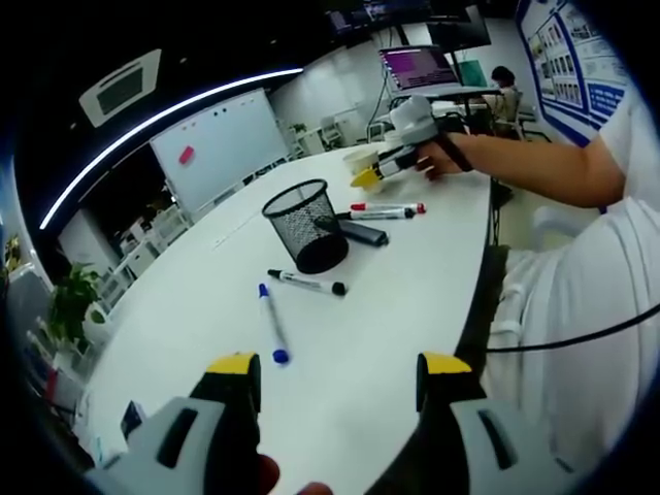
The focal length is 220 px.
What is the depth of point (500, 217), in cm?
133.3
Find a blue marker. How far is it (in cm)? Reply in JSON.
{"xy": [281, 356], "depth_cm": 18.7}
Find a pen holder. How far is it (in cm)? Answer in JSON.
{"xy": [301, 213], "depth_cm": 23.5}
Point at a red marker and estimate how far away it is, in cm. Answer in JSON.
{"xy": [358, 206], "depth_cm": 37.3}
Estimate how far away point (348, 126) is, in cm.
454.2
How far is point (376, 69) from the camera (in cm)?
332.0
